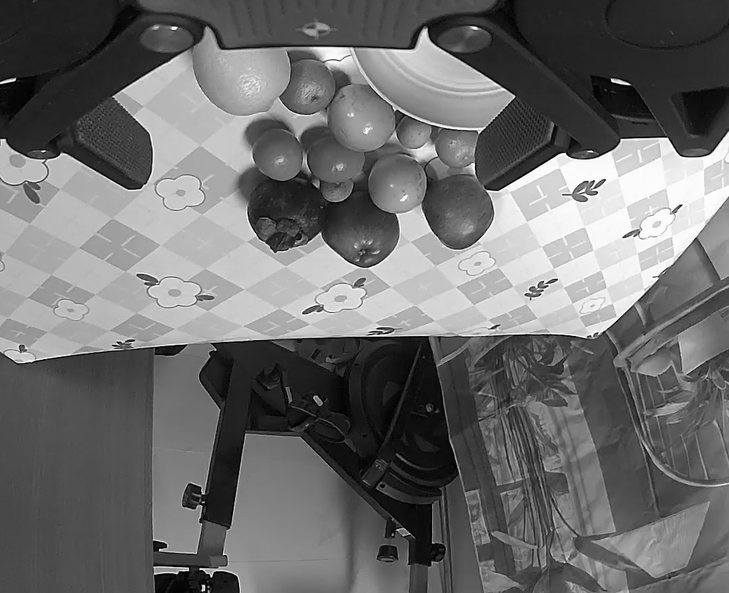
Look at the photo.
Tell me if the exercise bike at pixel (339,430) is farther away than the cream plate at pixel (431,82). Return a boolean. true
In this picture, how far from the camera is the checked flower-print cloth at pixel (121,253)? 0.43 metres
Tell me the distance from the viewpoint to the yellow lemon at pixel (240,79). 0.26 metres
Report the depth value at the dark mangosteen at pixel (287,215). 0.36 metres
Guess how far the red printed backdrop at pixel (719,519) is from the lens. 0.71 metres
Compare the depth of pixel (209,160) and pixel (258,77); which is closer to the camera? pixel (258,77)
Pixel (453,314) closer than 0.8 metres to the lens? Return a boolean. true
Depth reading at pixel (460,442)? 1.24 metres
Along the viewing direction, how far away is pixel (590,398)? 1.01 metres
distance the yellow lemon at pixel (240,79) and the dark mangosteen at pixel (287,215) 0.12 metres
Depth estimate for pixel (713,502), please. 0.73 metres
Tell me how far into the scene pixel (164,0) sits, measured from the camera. 0.05 metres
